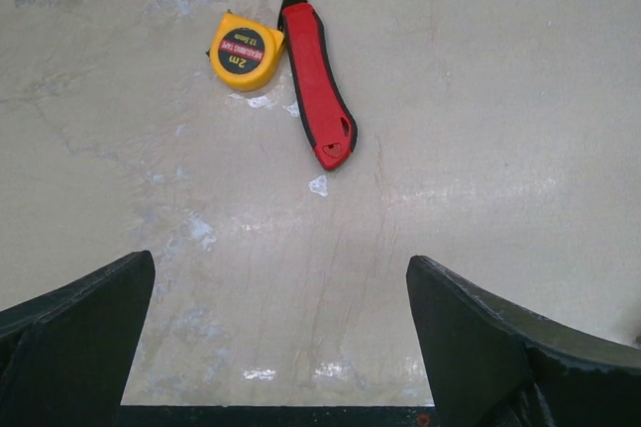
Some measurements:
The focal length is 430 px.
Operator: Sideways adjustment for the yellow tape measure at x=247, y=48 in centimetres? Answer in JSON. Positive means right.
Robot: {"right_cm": -3.7}
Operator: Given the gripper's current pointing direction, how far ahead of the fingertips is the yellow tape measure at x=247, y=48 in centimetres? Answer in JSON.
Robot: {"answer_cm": 24.4}
